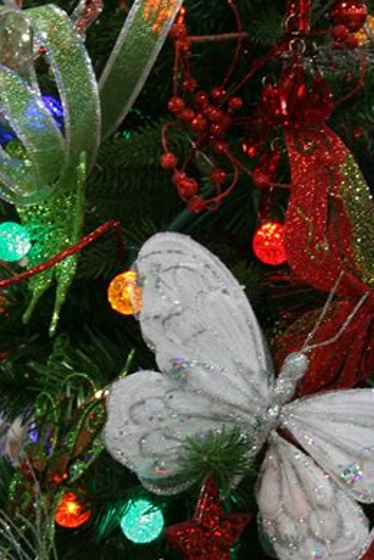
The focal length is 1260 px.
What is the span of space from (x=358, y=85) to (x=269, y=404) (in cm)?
19

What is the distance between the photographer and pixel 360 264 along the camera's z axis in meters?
0.67

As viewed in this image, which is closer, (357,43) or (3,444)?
(357,43)

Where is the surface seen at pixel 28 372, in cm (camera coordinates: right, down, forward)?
(-9, 5, 73)

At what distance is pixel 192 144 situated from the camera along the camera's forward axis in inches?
27.3

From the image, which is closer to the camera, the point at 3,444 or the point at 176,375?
the point at 176,375

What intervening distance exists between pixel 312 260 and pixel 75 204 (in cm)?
13

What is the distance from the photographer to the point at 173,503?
26.7 inches

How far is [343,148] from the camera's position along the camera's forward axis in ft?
2.22

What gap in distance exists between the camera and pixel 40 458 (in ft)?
2.21

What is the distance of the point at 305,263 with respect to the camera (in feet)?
2.16

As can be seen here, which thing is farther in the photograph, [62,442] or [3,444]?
[3,444]

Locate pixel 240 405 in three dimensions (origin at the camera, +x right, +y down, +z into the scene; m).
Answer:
(0.03, 0.06, 0.60)

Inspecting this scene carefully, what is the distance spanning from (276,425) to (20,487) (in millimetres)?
168

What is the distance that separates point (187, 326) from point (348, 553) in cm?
13

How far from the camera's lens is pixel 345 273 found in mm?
662

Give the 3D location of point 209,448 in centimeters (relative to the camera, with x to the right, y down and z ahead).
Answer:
(1, 8, 57)

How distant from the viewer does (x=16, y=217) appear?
770mm

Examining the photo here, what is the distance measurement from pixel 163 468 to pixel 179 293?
0.09 meters

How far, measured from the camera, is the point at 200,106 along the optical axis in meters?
0.69

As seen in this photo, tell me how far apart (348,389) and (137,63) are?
0.70 feet
